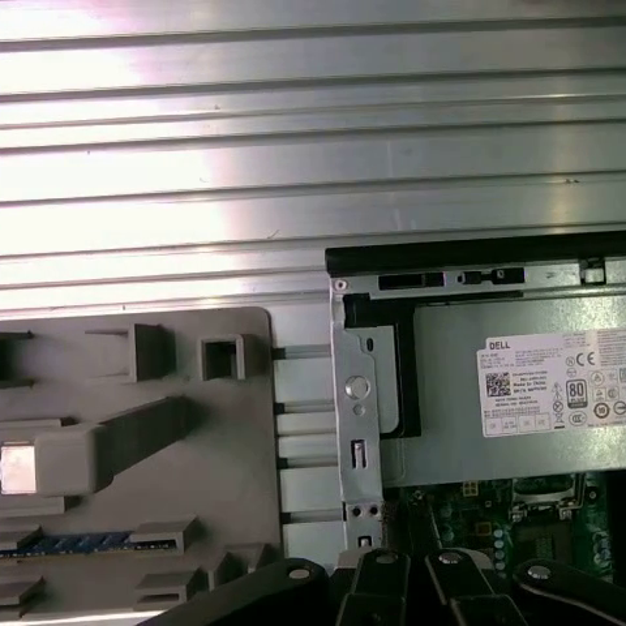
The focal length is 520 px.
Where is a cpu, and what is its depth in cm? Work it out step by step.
Pixel: (14, 466)
Edge pixels: (16, 444), (16, 494)
Size in the image = 494 − 444 = 50 px
Actual size ≈ 3.5 cm
Depth = focal length × actual size / size in the image = 520 × 3.5 / 50 = 36.4 cm
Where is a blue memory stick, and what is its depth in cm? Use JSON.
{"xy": [82, 540], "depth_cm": 35.4}
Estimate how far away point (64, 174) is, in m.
0.381
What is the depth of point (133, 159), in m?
0.382
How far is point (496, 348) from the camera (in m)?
0.223
